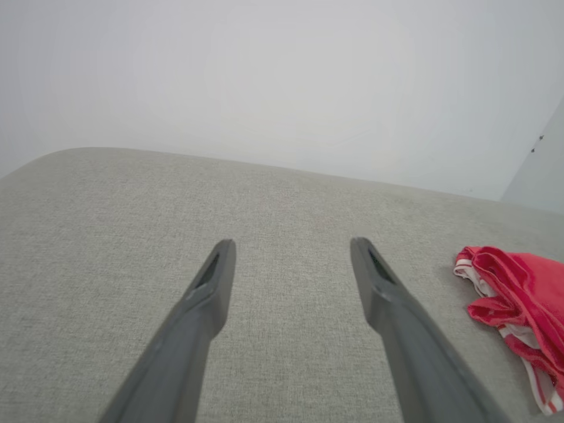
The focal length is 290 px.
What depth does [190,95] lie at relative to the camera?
608 millimetres

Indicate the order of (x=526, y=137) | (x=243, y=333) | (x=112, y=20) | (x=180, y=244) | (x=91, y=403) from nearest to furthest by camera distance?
(x=91, y=403), (x=243, y=333), (x=180, y=244), (x=112, y=20), (x=526, y=137)

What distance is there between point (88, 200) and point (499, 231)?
549 millimetres

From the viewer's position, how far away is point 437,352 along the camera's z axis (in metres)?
0.062

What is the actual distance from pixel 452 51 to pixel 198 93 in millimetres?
540

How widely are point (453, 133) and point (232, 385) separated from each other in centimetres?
72.4

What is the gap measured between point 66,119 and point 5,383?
61.4 centimetres

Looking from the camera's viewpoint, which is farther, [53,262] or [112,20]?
[112,20]

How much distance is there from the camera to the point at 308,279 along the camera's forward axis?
0.276 metres

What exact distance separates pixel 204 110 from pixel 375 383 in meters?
0.587

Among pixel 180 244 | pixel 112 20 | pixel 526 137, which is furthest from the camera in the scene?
pixel 526 137

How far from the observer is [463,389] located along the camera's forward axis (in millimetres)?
54

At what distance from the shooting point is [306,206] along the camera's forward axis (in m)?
0.385

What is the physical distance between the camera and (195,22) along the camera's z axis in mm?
532

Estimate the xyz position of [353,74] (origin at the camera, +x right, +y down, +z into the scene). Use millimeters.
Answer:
(150, -291, 598)

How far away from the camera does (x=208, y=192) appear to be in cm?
38.7

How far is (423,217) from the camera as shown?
40.9 cm

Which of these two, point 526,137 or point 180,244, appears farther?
point 526,137

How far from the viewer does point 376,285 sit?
8.2 cm

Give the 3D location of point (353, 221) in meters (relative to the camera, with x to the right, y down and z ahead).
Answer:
(0.092, 0.013, 0.368)

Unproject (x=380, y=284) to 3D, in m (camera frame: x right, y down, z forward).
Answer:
(0.028, 0.021, 0.082)

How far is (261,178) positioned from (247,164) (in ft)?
0.196

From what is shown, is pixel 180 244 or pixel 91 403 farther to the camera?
pixel 180 244
